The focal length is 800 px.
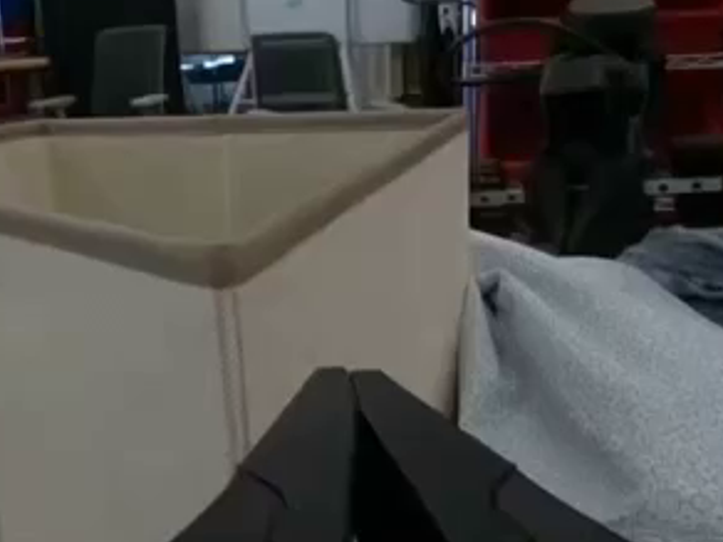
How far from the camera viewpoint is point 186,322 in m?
0.18

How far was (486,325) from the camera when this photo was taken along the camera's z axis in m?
0.42

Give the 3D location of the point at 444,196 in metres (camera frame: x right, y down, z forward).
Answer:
(0.035, -0.032, 0.351)

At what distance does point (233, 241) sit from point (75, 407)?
0.08m

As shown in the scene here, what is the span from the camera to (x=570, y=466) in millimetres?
330

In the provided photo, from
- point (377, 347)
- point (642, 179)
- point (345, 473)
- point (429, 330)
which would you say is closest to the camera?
point (345, 473)

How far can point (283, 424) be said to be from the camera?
8.7 cm

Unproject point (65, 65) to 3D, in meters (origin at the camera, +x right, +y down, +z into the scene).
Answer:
(-1.410, -0.977, 3.692)

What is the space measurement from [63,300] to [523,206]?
45.2 centimetres

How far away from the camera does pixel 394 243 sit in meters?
0.28

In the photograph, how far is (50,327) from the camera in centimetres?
21.6

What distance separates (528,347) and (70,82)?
376.5cm

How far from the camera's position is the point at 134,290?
0.19 m

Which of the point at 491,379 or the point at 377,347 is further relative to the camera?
the point at 491,379

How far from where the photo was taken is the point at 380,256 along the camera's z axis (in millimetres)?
266

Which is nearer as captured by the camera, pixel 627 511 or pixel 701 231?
pixel 627 511

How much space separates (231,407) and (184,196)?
0.30 metres

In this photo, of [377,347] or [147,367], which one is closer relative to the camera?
[147,367]

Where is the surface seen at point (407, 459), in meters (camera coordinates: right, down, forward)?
(0.004, 0.019, 0.081)

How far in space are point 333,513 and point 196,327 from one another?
116 millimetres

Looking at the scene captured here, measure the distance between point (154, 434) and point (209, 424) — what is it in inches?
0.91

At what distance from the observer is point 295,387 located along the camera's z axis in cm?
20.6

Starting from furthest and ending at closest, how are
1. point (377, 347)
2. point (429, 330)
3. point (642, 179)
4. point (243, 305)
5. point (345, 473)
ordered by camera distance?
point (642, 179) > point (429, 330) > point (377, 347) > point (243, 305) > point (345, 473)
